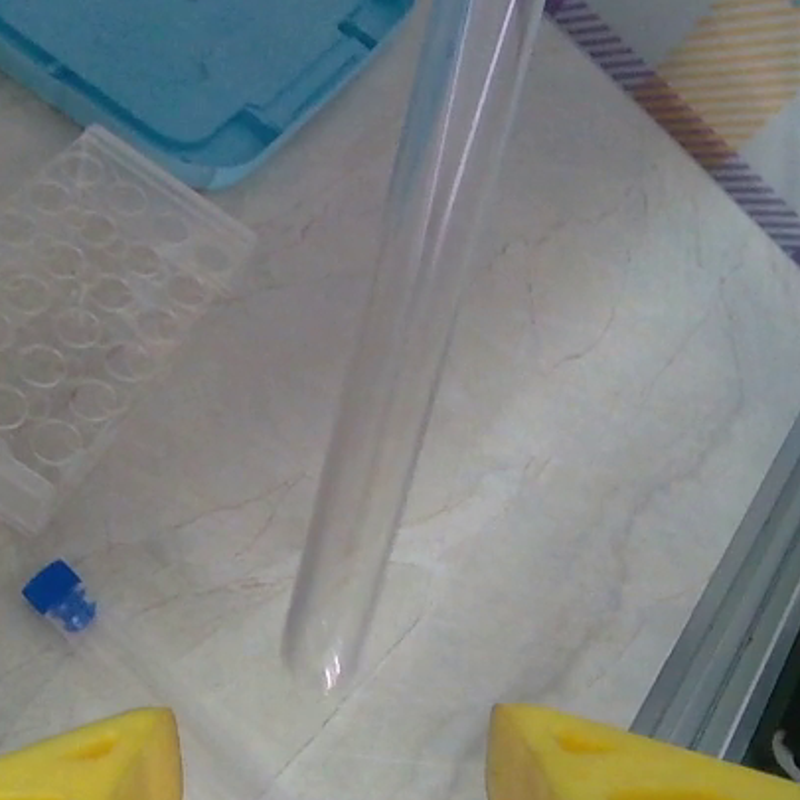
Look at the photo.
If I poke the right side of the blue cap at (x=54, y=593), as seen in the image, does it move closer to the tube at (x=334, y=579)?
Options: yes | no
no
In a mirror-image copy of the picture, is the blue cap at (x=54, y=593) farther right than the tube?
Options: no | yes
yes
